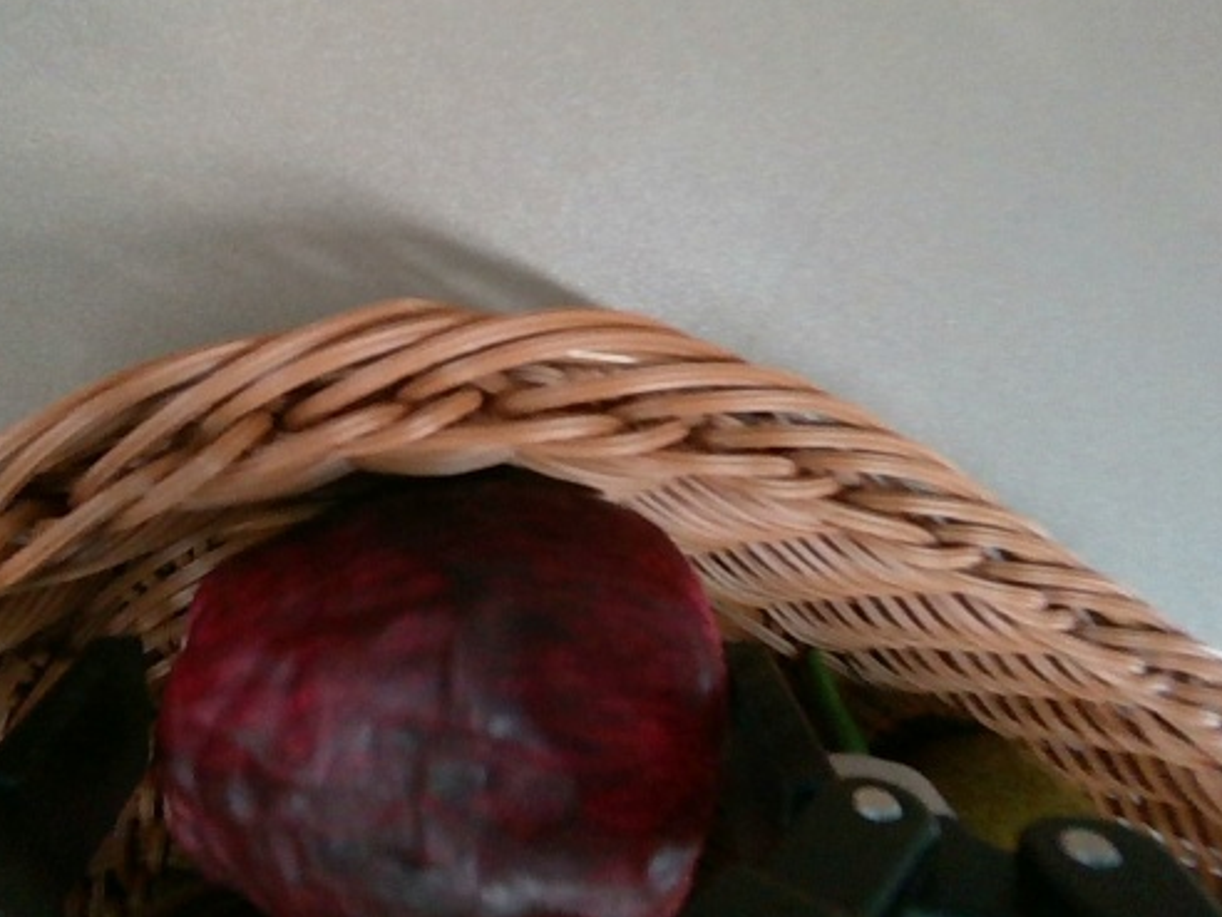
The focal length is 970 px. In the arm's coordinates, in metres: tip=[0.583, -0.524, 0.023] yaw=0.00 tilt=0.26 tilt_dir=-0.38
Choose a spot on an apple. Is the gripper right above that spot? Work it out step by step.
Apple: at (445, 709)
Where the gripper would land: (429, 698)
Offset right in the picture ≈ -0.005 m
Offset up in the picture ≈ 0.024 m
Picture right, in the arm's axes = (cos(yaw), sin(yaw)) = (cos(0.00), sin(0.00)) = (1.000, 0.000)
Picture up, in the arm's axes = (-sin(yaw), cos(yaw)) = (0.000, 1.000)
Move = offset right * picture right + offset up * picture up = -0.005 * (1.000, 0.000) + 0.024 * (0.000, 1.000) = (-0.005, 0.024) m
Goal = tip + move = (0.583, -0.524) + (-0.005, 0.024) = (0.578, -0.500) m
Distance to move = sqrt((-0.005)^2 + 0.024^2) = 0.025 m
Lined up (within 0.02 m)? 0.025 >= 0.02, so no
